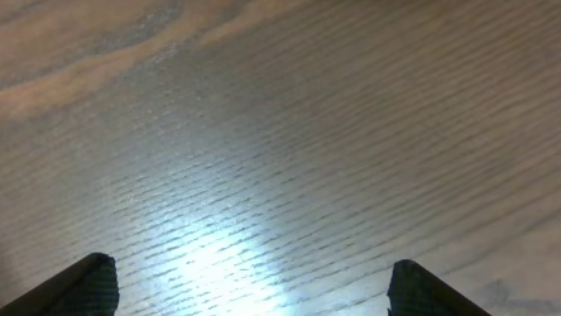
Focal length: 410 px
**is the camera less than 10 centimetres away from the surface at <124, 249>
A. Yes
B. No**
B

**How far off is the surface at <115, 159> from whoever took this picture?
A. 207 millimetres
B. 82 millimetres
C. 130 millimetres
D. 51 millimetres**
A

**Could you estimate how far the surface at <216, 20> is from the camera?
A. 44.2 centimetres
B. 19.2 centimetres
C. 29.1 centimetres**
B

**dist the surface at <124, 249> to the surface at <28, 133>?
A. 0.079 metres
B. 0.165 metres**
A

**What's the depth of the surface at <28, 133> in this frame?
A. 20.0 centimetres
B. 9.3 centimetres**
A

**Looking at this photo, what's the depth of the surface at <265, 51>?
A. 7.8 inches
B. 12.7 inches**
A

